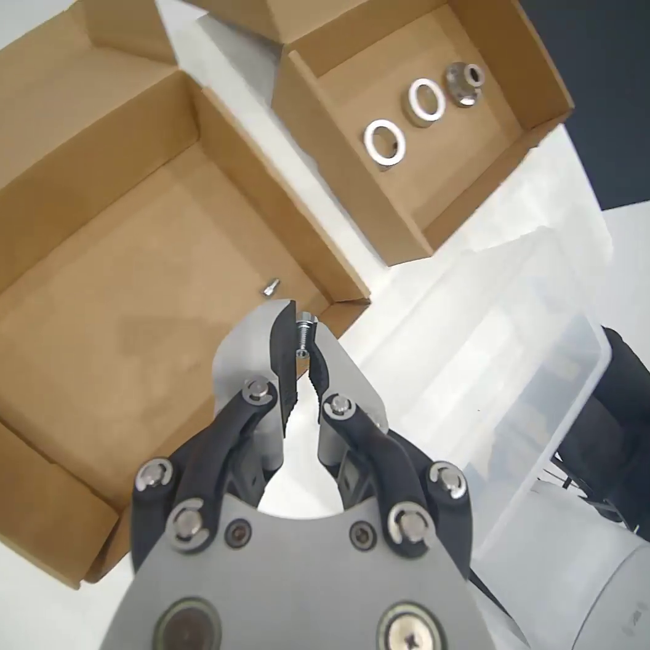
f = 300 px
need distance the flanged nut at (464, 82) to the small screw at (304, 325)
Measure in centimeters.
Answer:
41.2 centimeters.
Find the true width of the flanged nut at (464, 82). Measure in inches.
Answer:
1.6 inches.
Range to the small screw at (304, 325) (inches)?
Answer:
5.2 inches.
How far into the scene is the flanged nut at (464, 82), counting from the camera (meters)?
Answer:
0.336 meters.
